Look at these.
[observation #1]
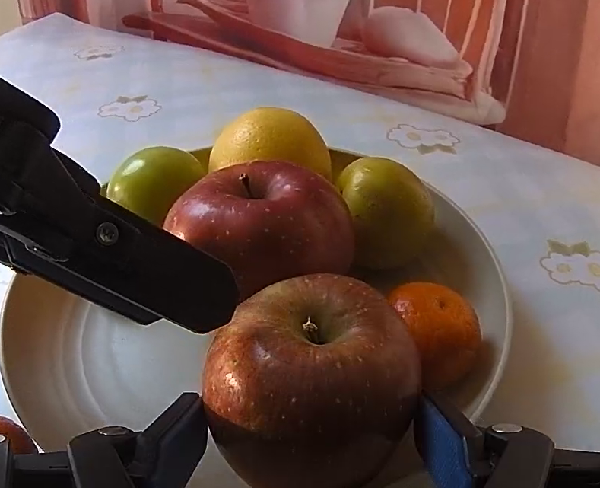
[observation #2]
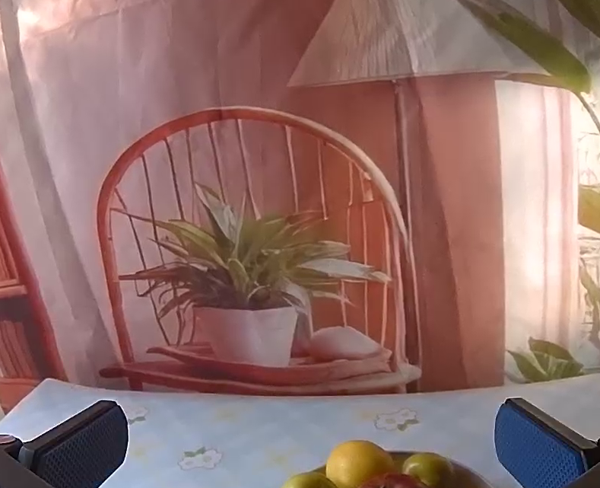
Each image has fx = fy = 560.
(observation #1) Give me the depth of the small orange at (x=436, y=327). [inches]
7.2 in
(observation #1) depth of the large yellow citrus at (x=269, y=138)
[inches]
9.2 in
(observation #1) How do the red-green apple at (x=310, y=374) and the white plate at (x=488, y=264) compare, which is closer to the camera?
The red-green apple
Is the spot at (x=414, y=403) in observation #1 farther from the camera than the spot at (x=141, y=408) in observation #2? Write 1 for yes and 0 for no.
0
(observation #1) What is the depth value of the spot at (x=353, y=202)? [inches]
8.8 in
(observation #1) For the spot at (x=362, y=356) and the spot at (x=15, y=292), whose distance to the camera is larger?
The spot at (x=15, y=292)
